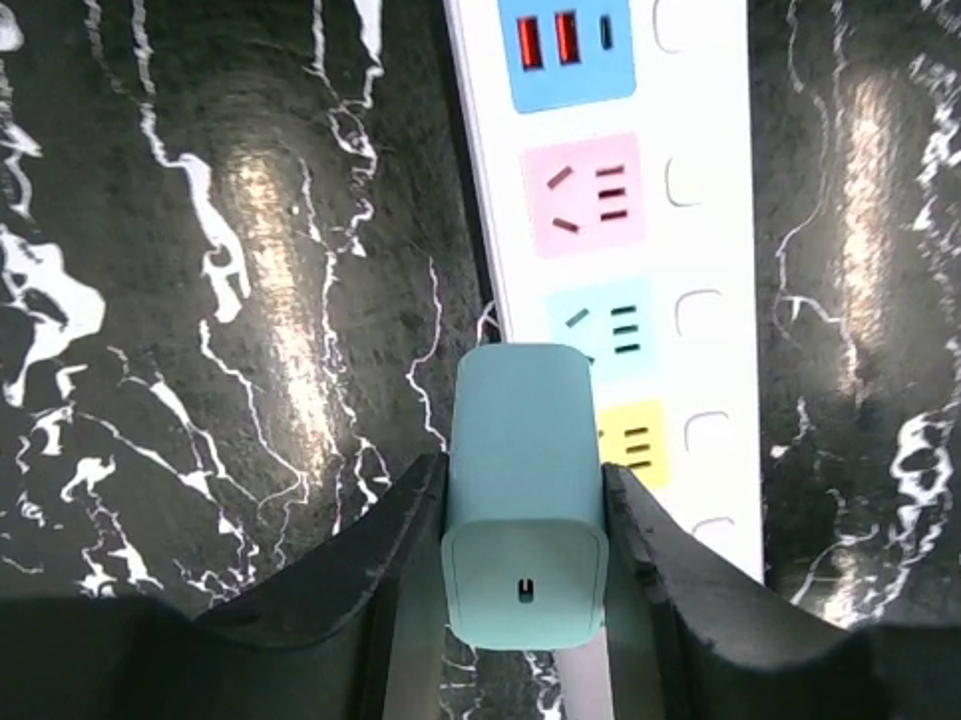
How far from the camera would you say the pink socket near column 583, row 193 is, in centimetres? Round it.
Approx. 22 cm.
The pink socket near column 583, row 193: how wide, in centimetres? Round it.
Approx. 3 cm.
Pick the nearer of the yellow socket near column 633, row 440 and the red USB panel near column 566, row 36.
The red USB panel.
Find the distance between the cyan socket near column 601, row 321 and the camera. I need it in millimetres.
Approx. 235 mm.
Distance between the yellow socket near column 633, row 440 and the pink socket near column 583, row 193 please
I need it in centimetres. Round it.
Approx. 8 cm.
